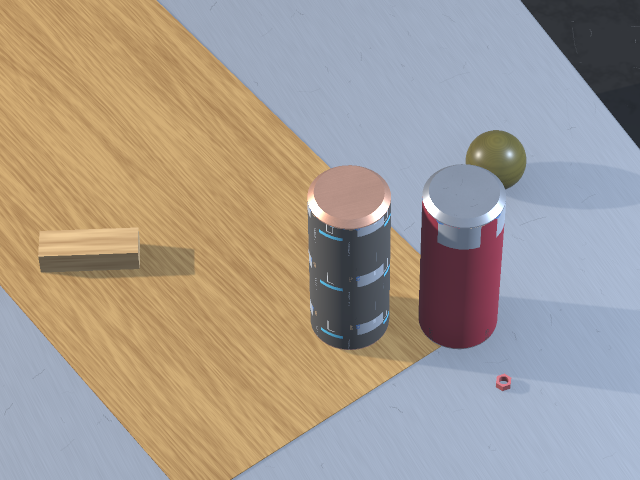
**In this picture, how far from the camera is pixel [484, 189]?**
Roughly 1.47 m.

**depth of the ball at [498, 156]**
The ball at [498, 156] sits about 1.62 m away.

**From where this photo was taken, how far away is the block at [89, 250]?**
I'd estimate 1.59 m.

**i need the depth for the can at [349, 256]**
Its depth is about 1.48 m.

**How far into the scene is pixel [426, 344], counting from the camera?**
Around 1.56 m.

